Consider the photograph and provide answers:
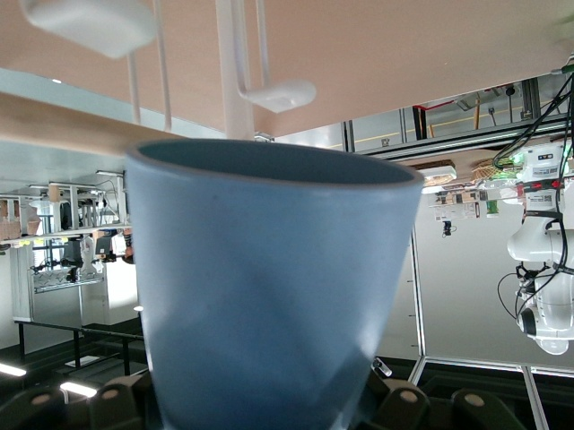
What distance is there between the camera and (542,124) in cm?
99.9

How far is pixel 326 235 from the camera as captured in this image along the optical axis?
70 mm

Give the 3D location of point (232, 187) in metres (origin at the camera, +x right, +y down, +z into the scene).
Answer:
(-0.011, -0.006, 0.066)

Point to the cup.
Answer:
(269, 305)

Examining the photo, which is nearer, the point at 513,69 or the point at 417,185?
the point at 417,185

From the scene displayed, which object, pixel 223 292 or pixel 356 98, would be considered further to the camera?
pixel 356 98

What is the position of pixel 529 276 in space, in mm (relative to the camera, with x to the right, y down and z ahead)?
(882, 212, 1266)

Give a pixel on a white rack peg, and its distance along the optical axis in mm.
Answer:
(233, 80), 163 mm

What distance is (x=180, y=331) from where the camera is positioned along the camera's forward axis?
0.266ft

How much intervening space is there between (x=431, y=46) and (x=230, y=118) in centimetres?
38.4

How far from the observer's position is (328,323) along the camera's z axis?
0.260ft

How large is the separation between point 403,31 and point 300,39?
11.7cm

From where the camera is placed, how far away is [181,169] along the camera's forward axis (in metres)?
0.068

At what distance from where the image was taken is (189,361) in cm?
8.3

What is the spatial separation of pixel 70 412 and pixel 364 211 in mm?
101

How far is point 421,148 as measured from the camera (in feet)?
3.943

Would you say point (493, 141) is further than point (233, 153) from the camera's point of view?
Yes

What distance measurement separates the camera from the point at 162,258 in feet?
0.252

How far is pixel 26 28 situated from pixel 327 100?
42.0cm
